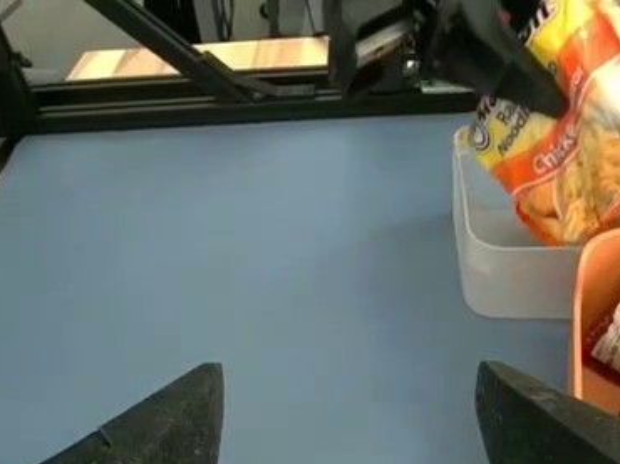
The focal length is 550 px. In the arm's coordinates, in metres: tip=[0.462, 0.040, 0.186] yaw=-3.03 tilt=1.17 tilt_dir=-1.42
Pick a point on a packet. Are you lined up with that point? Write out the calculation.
Packet: at (589, 166)
Spot straight below the gripper: below the image
Gap right in the image ≈ 0.120 m
Gap up in the image ≈ 0.172 m
Image right, in the arm's axes = (cos(yaw), sin(yaw)) = (cos(-3.03), sin(-3.03)) = (-0.994, -0.111)
Image up, in the arm's axes = (-sin(yaw), cos(yaw)) = (0.111, -0.994)
Move = gap right × image right + gap up × image up = 0.120 × (-0.994, -0.111) + 0.172 × (0.111, -0.994) = (-0.100, -0.184) m
Target = tip + move = (0.462, 0.040) + (-0.100, -0.184) = (0.362, -0.144) m
Length of the move = √((-0.100)² + (-0.184)²) = 0.209 m
Lined up (within 0.02 m)? 0.209 ≥ 0.02, so no
